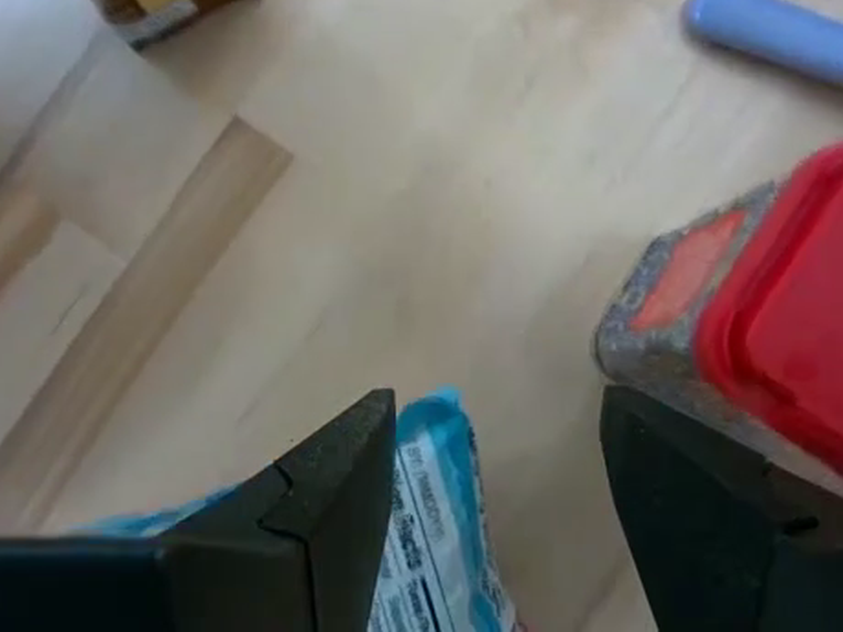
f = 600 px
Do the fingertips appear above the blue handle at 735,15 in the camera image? No.
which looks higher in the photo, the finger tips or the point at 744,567 The finger tips are higher in the photo.
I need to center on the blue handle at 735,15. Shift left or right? Right, that's it.
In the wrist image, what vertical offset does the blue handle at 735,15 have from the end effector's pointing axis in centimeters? Shift 7.6 centimetres up to line up.
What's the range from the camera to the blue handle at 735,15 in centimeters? About 16.6 centimetres.
